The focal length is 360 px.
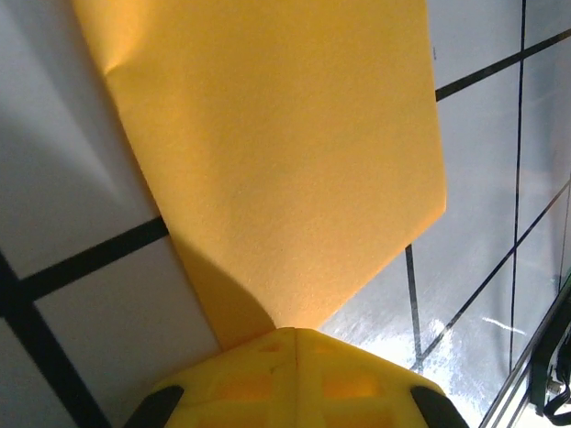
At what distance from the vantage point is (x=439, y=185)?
0.132 metres

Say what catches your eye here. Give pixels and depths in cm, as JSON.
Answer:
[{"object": "paper", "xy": [287, 159], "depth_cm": 8.3}]

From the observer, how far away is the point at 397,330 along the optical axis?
0.428 feet

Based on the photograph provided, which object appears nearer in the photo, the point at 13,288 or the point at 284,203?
the point at 13,288

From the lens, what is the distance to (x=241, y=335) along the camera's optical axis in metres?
0.084

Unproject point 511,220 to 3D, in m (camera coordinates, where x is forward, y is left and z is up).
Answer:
(0.190, -0.119, -0.003)

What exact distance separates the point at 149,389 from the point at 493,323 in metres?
0.193

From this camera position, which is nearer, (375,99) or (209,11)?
(209,11)

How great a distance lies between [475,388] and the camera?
199 mm

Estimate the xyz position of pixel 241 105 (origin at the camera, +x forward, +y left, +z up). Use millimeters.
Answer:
(73, 9, 22)

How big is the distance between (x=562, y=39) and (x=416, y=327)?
175mm

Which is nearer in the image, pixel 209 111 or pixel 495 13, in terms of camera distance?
pixel 209 111

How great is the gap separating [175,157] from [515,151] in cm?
17.3

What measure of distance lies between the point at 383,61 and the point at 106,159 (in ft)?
0.251

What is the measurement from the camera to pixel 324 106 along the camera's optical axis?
8.8 centimetres

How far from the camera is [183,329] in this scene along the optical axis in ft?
0.241

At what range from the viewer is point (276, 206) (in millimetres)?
83

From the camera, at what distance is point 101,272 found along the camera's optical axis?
6.1 centimetres
